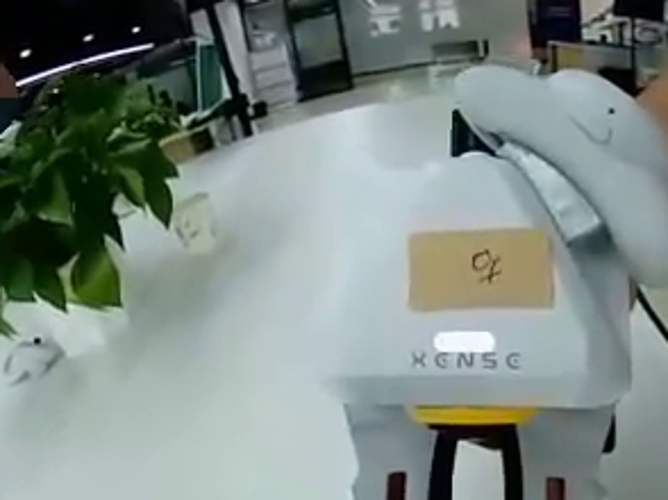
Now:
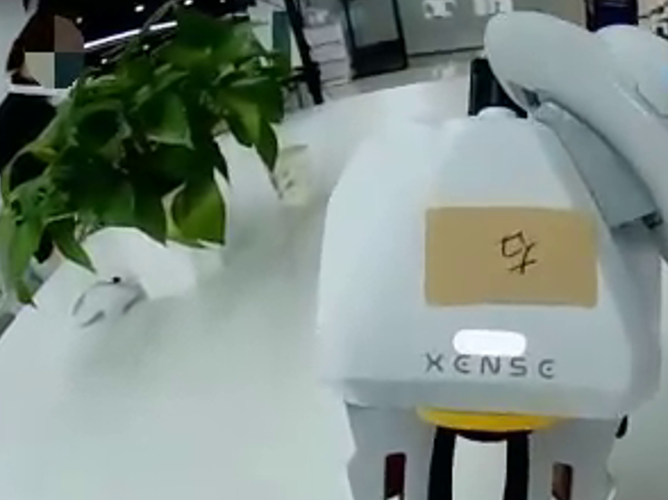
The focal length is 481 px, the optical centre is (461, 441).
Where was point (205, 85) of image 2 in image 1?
[96, 151]
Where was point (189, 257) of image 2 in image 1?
[96, 319]
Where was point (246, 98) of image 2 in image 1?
[127, 165]
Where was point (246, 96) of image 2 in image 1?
[127, 163]
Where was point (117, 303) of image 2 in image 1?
[39, 363]
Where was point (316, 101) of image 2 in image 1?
[247, 133]
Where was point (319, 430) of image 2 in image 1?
[188, 494]
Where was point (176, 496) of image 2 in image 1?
out of view
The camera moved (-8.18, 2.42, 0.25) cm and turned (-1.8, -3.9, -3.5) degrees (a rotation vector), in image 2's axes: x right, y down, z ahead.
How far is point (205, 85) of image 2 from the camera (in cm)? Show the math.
In image 1: (96, 151)
Lens distortion: too large to triangulate
Estimated depth ~ 32.5 cm
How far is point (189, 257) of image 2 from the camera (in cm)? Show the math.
In image 1: (96, 319)
Lens distortion: too large to triangulate
Estimated depth ~ 47.0 cm
